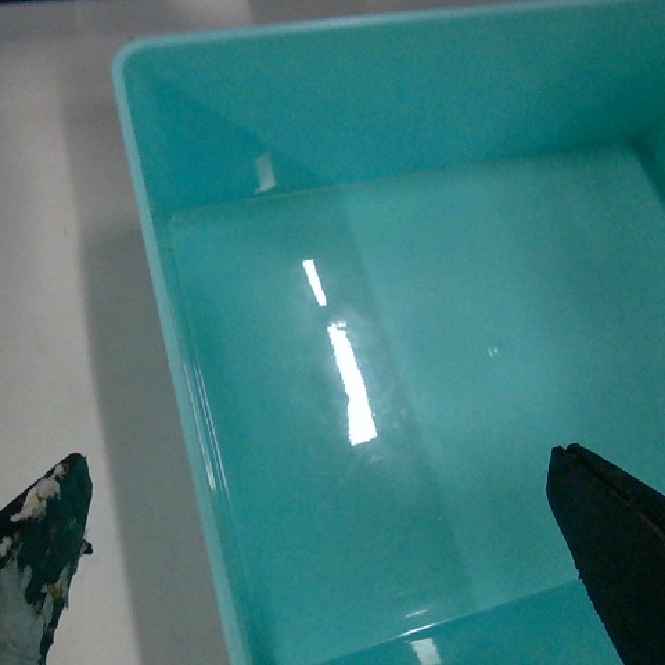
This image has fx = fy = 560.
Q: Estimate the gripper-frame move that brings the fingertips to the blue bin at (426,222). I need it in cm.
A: right: 7.3 centimetres, down: 2.4 centimetres, forward: 21.7 centimetres
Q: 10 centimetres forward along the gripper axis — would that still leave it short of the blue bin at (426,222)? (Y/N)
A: Y
